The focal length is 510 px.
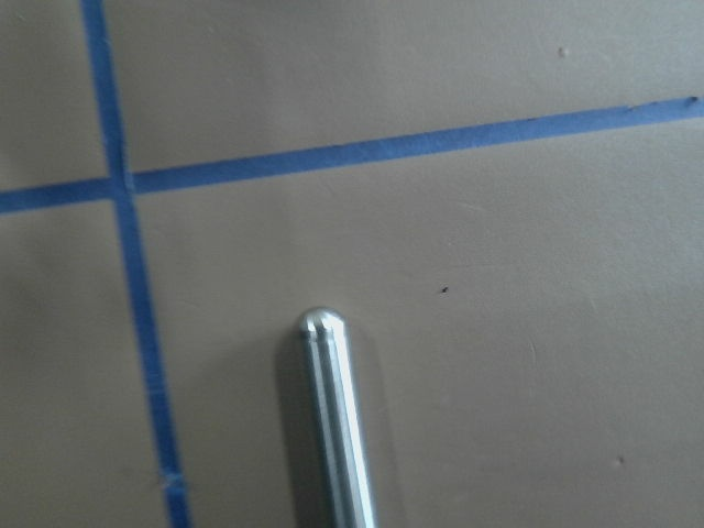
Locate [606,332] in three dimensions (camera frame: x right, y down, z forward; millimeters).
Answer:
(117, 30, 236)

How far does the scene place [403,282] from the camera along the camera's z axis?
0.762 ft

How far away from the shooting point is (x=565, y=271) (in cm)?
23.5

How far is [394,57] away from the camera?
230 mm

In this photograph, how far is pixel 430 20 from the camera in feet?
0.757

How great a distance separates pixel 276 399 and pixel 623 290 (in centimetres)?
16.7

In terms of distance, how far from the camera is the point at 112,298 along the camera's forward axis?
8.95 inches

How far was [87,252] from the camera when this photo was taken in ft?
0.743

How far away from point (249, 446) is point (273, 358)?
1.62 inches

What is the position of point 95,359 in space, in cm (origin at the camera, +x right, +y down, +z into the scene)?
(-11.5, 4.1, 22.7)

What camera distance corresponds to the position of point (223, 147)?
0.749ft

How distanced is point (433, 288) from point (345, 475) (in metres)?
0.092

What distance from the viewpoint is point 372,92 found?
230 millimetres

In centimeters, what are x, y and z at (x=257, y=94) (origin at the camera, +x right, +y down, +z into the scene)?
(-4.2, -7.7, 22.8)

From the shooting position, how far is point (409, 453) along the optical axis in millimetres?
234

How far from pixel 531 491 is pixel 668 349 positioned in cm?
9.2

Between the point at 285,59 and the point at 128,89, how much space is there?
0.232 ft

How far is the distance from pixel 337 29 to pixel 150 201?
114 millimetres
